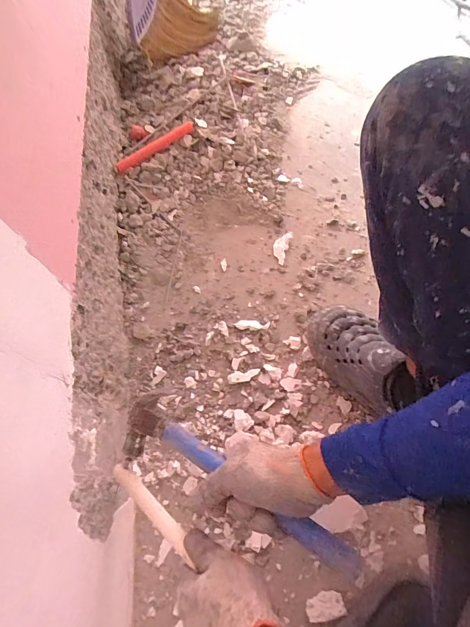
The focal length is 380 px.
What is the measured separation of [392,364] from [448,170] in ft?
1.007

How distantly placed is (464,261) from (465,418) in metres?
0.130

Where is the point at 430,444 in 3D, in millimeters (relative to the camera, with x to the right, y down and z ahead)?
(163, 109, 316)

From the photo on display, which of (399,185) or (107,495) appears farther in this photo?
(107,495)

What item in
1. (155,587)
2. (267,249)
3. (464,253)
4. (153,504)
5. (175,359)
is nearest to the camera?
(464,253)

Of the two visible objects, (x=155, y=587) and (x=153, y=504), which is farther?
(x=155, y=587)

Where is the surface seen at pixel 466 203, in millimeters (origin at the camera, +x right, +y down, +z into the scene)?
(188, -90, 309)

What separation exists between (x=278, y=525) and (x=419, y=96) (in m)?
0.418

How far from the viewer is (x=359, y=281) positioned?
72.6 centimetres

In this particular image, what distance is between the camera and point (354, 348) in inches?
23.62

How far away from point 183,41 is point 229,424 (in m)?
0.987

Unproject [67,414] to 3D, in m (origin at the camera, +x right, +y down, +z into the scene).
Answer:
(-0.190, 0.114, 0.428)

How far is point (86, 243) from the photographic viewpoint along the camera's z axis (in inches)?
23.72

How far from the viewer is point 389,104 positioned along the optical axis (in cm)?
32.5

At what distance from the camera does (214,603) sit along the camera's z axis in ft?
1.138

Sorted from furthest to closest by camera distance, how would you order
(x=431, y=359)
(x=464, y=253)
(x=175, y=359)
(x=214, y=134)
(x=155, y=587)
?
(x=214, y=134) > (x=175, y=359) > (x=155, y=587) > (x=431, y=359) > (x=464, y=253)

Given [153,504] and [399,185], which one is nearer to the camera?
[399,185]

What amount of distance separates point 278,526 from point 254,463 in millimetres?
71

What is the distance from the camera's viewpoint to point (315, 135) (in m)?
0.882

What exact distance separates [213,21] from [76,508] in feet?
4.065

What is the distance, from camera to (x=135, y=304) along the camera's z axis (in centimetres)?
73.2

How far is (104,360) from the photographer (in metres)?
0.600

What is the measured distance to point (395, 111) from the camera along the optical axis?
32.2 cm
